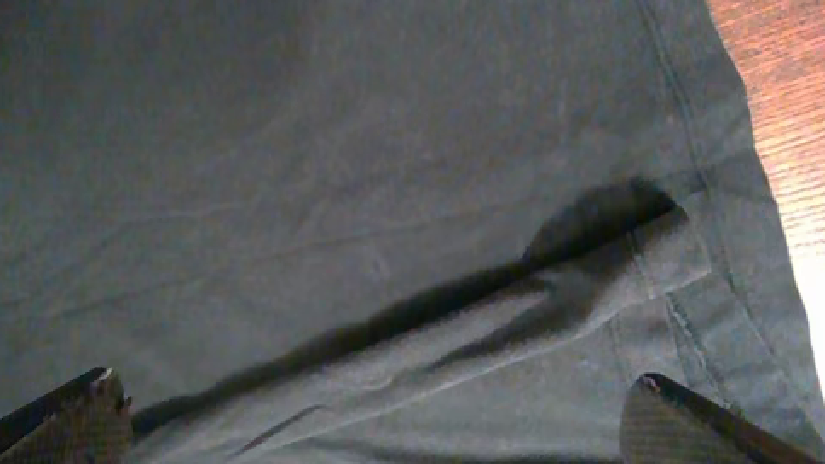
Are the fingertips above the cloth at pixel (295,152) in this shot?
No.
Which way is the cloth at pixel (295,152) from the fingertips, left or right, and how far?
Approximately 3.8 cm to the left.
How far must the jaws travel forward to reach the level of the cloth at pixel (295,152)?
17.0 cm ahead.
